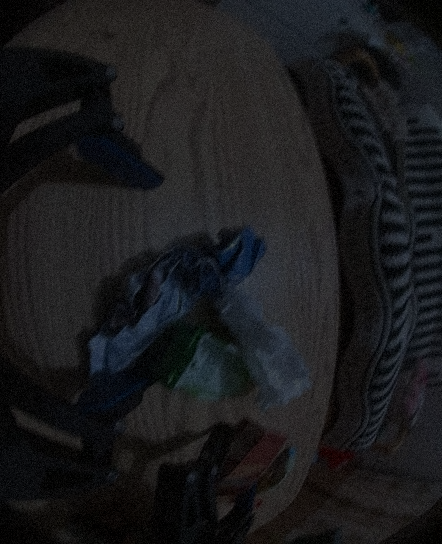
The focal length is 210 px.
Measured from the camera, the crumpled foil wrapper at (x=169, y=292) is 94 millimetres away.
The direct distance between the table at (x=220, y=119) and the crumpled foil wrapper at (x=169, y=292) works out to 149 millimetres.
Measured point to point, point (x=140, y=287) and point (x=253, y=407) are 146 millimetres apart.
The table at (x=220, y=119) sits 143 millimetres from the camera.
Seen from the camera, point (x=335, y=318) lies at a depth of 232 millimetres.
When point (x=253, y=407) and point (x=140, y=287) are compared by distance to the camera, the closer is point (x=140, y=287).
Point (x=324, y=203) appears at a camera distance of 224 millimetres.
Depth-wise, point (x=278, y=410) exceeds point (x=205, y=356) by 76 millimetres.
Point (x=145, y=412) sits 107 millimetres from the camera.
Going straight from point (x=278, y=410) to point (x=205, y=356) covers 143 millimetres.
